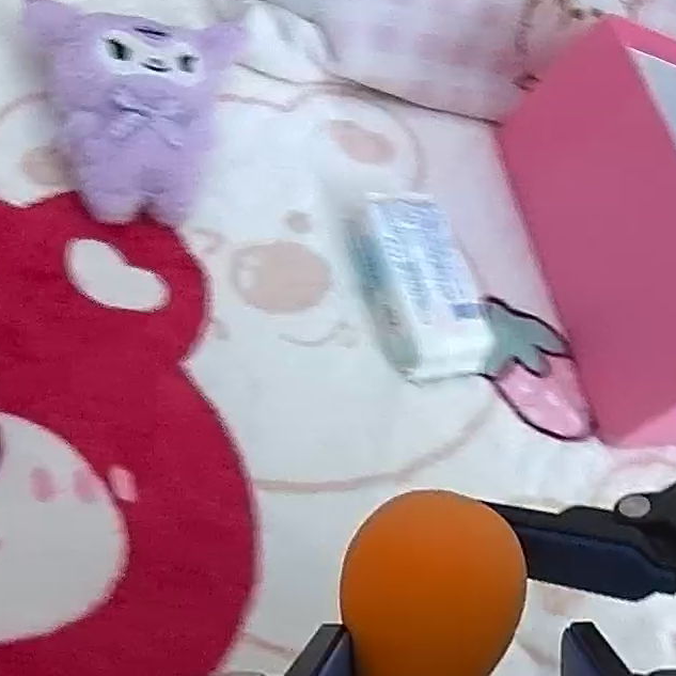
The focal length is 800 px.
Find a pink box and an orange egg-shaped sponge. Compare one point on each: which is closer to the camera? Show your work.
Pink box: pixel (609, 145), depth ≈ 37.1 cm
Orange egg-shaped sponge: pixel (431, 579), depth ≈ 14.5 cm
Comparison: 14.5 < 37.1
Answer: orange egg-shaped sponge
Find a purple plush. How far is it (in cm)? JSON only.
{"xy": [128, 82], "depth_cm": 27.7}
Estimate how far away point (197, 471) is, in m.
0.28
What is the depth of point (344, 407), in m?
0.33
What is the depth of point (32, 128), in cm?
28.3
